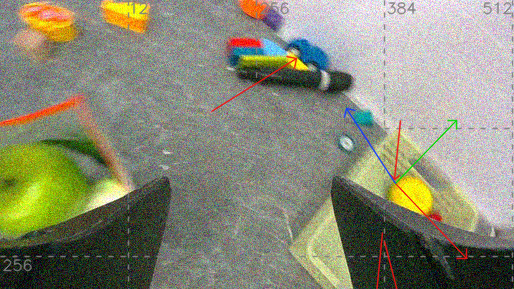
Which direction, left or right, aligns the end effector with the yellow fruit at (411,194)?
right
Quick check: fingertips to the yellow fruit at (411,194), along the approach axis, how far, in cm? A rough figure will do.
around 17 cm
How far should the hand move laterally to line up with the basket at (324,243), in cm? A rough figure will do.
right: 12 cm
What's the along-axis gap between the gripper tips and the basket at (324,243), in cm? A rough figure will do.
around 9 cm
